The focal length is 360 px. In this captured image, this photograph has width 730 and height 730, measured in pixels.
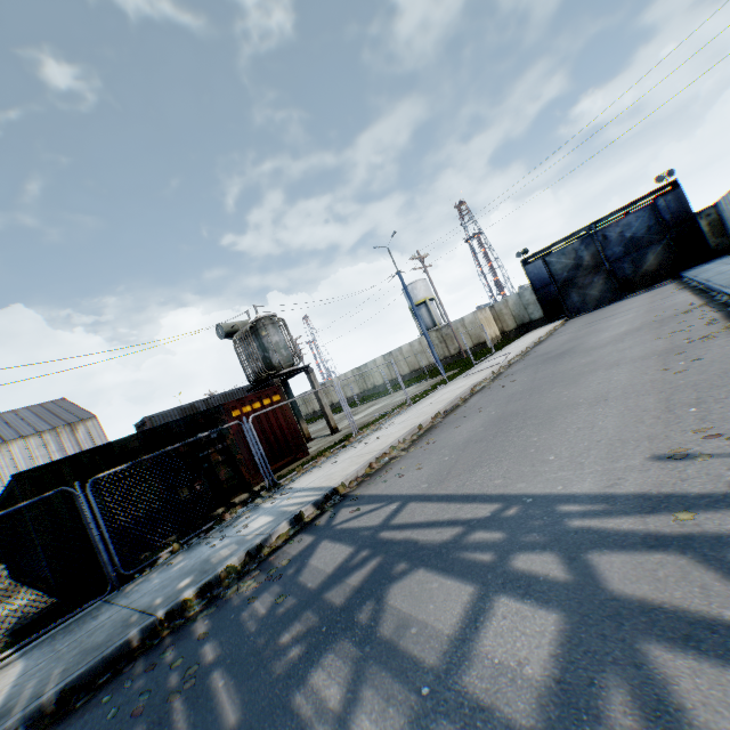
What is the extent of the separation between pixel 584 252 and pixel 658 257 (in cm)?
477

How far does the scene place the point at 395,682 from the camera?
2.52 meters

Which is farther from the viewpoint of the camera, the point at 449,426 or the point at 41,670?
the point at 449,426

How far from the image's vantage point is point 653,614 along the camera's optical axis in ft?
7.28

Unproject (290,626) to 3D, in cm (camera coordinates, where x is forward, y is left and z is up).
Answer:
(372, 76, -267)

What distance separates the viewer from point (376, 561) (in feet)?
14.0

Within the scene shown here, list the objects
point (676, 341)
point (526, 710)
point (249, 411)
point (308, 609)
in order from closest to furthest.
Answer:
point (526, 710) < point (308, 609) < point (676, 341) < point (249, 411)

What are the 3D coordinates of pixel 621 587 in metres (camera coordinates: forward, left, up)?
(2.50, -1.75, -1.53)

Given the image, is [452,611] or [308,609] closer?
[452,611]

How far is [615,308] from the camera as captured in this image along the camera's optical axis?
2214cm

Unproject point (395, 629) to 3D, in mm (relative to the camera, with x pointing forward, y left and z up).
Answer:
(3041, -252, -2200)

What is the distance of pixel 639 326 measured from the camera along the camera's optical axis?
1231 centimetres

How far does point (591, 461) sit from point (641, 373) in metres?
3.83

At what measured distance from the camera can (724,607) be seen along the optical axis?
2.08m

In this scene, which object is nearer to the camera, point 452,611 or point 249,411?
point 452,611

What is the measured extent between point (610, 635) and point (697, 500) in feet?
5.24

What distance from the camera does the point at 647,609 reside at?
2.26 metres

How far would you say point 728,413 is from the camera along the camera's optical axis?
4184 mm

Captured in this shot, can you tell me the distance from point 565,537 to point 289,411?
11.9m

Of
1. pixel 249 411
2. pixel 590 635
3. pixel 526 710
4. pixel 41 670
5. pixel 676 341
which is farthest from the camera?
pixel 249 411

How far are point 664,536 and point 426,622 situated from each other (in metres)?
1.96

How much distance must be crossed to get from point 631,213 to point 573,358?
22.9m

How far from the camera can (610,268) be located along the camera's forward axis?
93.4 ft
